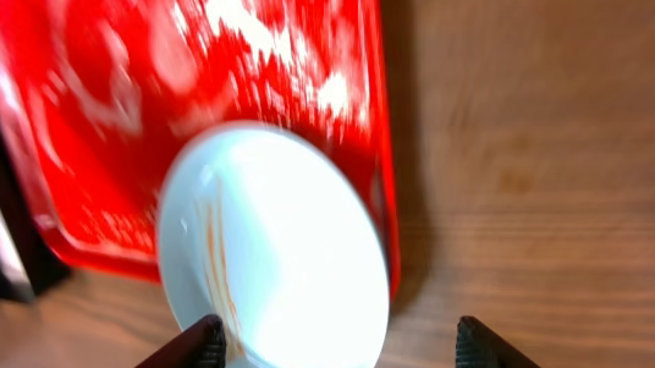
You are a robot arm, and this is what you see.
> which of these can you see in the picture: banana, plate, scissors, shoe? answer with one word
plate
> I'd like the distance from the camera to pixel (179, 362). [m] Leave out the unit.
0.070
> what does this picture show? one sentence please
a white round dish with an orange-brown streak leans at the edge of a shiny red tray on a wooden surface, with dark gripper tips at the bottom.
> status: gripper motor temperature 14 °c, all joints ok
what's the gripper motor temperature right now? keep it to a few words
14 °c
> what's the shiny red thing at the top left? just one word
tray
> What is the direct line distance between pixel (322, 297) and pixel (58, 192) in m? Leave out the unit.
0.309
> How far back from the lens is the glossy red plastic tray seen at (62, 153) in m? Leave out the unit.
0.374
